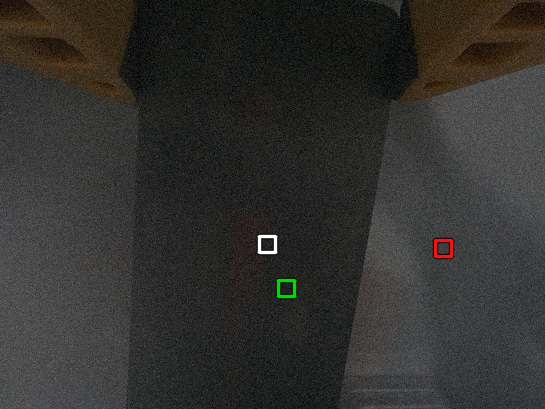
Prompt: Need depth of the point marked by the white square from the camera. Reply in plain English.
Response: The camera is 0.09 m from the point marked by the white square.

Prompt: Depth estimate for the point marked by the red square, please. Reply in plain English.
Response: I'd say 0.14 m.

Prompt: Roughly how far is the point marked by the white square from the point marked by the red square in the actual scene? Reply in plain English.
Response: Estimated: 0.09 m.

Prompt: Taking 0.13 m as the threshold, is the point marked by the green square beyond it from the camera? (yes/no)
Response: No

